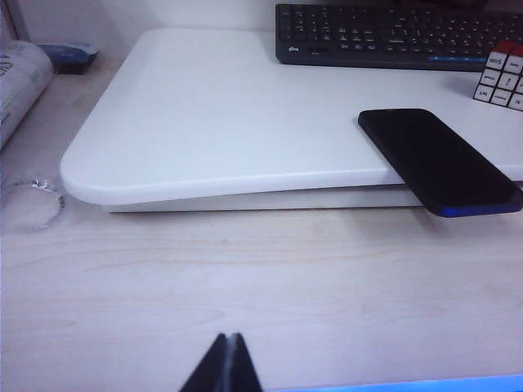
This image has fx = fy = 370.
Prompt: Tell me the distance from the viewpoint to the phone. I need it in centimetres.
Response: 29.6 centimetres

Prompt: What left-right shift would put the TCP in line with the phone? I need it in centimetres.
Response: 15.5 centimetres to the right

